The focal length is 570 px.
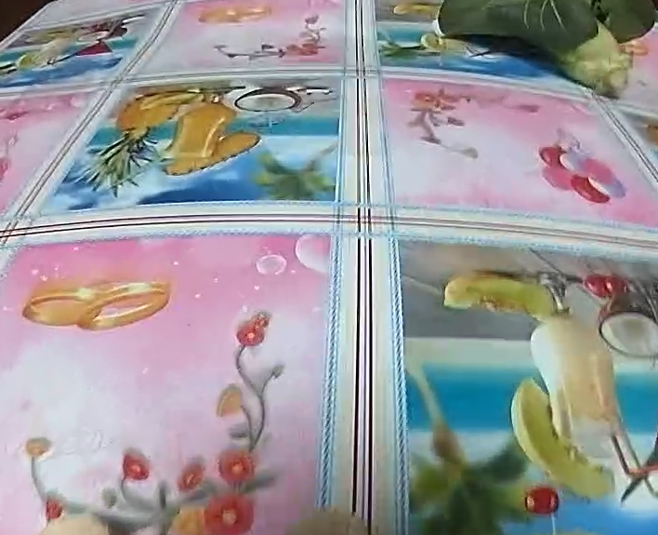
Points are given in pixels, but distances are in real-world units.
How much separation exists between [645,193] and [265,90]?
0.649 feet

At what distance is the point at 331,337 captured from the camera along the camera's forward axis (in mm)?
169

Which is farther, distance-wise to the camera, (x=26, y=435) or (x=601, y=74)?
(x=601, y=74)

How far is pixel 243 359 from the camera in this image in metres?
0.163

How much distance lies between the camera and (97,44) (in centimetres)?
38.7

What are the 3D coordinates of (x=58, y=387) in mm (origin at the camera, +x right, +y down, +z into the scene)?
(-81, 33, 156)

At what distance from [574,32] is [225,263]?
26.7cm

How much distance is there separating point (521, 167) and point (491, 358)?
11.6 cm

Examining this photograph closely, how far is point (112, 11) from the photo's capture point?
43.6 cm

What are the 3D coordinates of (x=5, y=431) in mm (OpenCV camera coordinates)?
(-95, 43, 144)

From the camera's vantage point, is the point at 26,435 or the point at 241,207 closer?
the point at 26,435

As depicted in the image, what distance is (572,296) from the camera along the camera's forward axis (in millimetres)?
184

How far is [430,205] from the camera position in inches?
8.67

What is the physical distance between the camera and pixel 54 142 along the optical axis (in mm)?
272

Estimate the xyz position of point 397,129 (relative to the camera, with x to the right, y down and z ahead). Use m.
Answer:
(0.032, -0.066, 0.268)

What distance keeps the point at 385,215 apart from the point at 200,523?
0.428 ft

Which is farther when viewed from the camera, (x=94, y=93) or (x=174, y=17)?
(x=174, y=17)

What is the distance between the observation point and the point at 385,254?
0.647 feet

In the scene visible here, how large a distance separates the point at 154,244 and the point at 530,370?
135 millimetres

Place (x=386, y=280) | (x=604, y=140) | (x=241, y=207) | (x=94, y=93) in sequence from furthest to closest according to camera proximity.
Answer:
1. (x=94, y=93)
2. (x=604, y=140)
3. (x=241, y=207)
4. (x=386, y=280)

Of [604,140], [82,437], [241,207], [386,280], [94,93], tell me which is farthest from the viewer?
[94,93]

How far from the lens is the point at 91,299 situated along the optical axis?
0.184 meters
